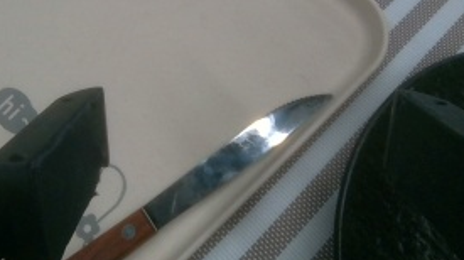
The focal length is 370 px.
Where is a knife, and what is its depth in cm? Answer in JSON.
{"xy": [270, 129], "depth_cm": 18.3}
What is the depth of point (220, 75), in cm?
19.7
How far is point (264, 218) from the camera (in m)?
0.17
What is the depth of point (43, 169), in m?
0.07
